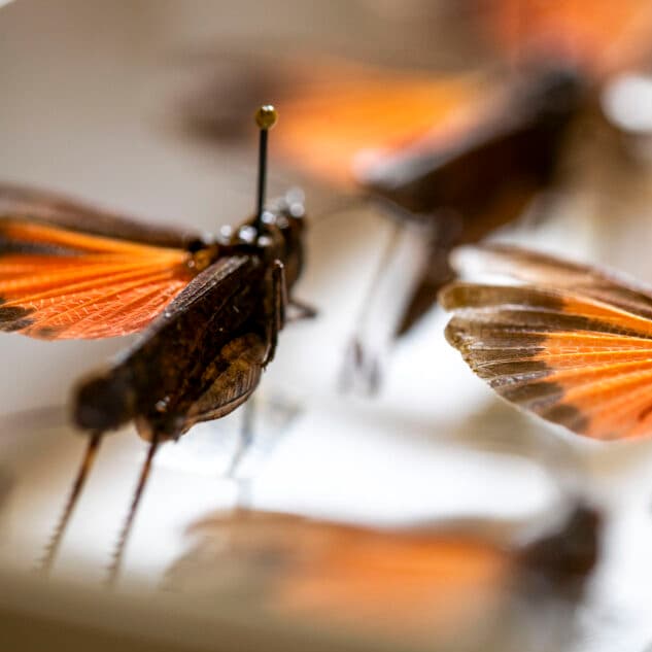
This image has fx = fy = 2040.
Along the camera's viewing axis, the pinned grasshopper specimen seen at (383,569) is 17.5 centimetres out.
